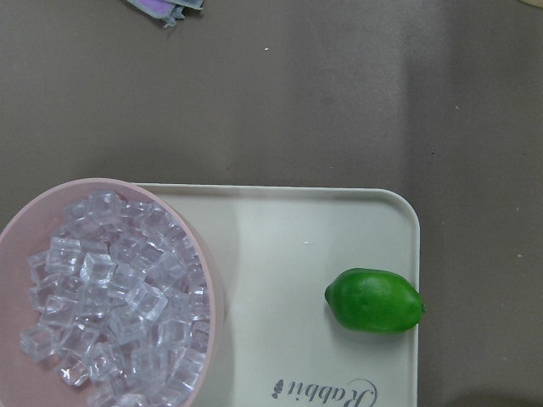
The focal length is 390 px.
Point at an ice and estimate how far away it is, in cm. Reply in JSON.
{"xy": [38, 339], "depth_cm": 33.0}
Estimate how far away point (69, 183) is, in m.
0.306
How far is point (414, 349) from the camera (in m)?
0.321
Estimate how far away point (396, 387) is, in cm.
32.1
